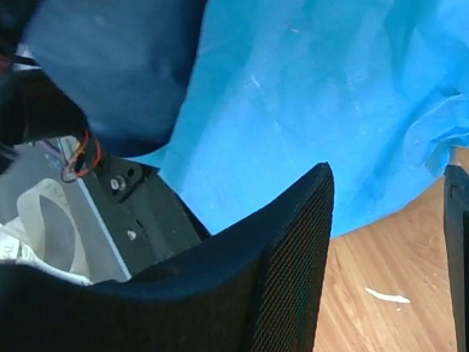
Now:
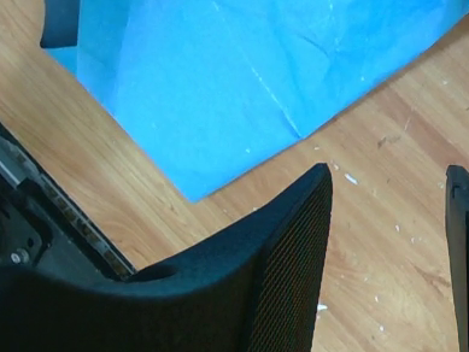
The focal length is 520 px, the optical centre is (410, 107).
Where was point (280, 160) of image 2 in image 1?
hidden
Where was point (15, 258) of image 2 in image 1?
[113, 184]
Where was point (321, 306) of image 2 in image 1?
[403, 298]
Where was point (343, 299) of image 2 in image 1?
[428, 296]
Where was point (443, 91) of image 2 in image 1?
out of view
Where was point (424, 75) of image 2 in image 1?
out of view
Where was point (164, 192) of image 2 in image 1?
hidden
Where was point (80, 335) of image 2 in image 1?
on the gripper
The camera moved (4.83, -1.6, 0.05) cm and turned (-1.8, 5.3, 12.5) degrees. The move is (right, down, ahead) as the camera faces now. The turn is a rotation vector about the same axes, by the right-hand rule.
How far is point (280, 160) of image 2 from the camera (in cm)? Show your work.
In image 1: hidden, so can't triangulate
Estimated depth ≈ 31.2 cm
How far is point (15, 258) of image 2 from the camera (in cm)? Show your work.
In image 1: (113, 184)
Lens distortion: too large to triangulate
Estimated depth ≈ 43.5 cm
